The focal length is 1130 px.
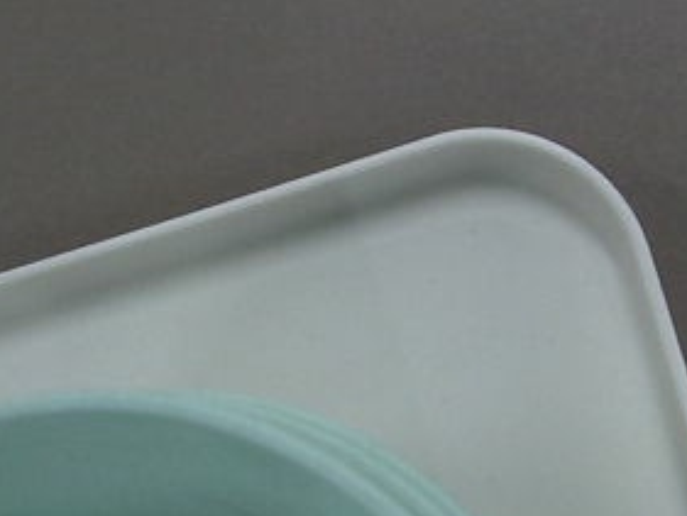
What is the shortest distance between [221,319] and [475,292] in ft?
0.18

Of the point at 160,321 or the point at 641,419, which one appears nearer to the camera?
the point at 641,419

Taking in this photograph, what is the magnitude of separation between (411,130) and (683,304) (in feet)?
0.22

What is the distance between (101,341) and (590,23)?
4.97 inches

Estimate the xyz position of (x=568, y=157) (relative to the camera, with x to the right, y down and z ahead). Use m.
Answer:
(0.045, -0.020, 0.225)

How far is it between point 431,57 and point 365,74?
0.01 m

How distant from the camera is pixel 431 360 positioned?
9.28 inches

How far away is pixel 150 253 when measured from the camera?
0.812 ft

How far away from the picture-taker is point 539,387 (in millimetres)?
230

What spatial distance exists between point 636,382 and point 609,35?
2.88 inches

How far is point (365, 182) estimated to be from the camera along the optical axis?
23.8cm

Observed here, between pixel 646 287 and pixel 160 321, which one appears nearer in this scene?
pixel 646 287

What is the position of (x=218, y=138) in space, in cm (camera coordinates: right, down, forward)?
(-2.7, -2.6, 25.3)

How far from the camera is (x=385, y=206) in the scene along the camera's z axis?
0.24 meters

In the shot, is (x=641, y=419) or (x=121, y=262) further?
(x=121, y=262)

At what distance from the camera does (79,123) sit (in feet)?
0.86

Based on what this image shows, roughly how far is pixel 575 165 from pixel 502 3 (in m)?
0.04

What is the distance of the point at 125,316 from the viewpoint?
0.25 m

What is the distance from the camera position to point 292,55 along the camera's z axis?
0.824 ft

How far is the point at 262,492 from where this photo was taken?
0.678 feet

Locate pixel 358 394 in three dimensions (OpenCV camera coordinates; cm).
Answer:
(0.3, 2.9, 23.9)
